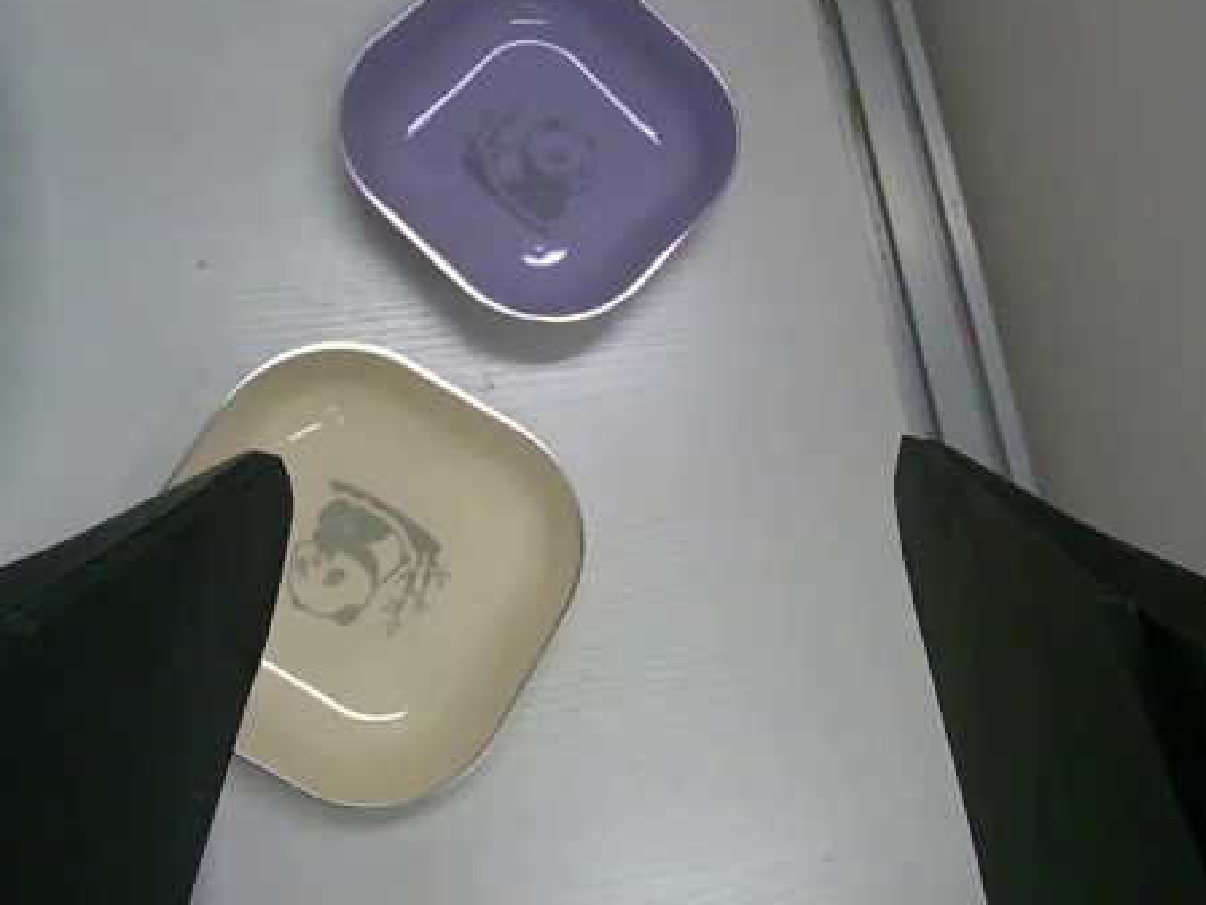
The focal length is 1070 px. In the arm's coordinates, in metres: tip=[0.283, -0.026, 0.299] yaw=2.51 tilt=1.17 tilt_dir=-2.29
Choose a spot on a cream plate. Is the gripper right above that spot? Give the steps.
Cream plate: pixel (396, 581)
Going straight down, the gripper lands at: (479, 584)
Offset right in the picture ≈ -0.032 m
Offset up in the picture ≈ 0.001 m
Picture right, in the arm's axes = (cos(yaw), sin(yaw)) = (cos(2.51), sin(2.51)) = (-0.807, 0.590)
Picture up, in the arm's axes = (-sin(yaw), cos(yaw)) = (-0.590, -0.807)
Move = offset right · picture right + offset up · picture up = -0.032 · (-0.807, 0.590) + 0.001 · (-0.590, -0.807) = (0.025, -0.020) m
Goal = tip + move = (0.283, -0.026) + (0.025, -0.020) = (0.308, -0.046) m
Distance to move = √(0.025² + (-0.020)²) = 0.032 m
Lined up (within 0.02 m)? 0.032 ≥ 0.02, so no
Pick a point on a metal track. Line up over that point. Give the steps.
Metal track: pixel (879, 111)
Going straight down, the gripper lands at: (479, 584)
Offset right in the picture ≈ 0.185 m
Offset up in the picture ≈ 0.222 m
Picture right, in the arm's axes = (cos(yaw), sin(yaw)) = (cos(2.51), sin(2.51)) = (-0.807, 0.590)
Picture up, in the arm's axes = (-sin(yaw), cos(yaw)) = (-0.590, -0.807)
Move = offset right · picture right + offset up · picture up = 0.185 · (-0.807, 0.590) + 0.222 · (-0.590, -0.807) = (-0.280, -0.070) m
Goal = tip + move = (0.283, -0.026) + (-0.280, -0.070) = (0.003, -0.096) m
Distance to move = √((-0.280)² + (-0.070)²) = 0.289 m
Lined up before moving (within 0.02 m)? 0.289 ≥ 0.02, so no
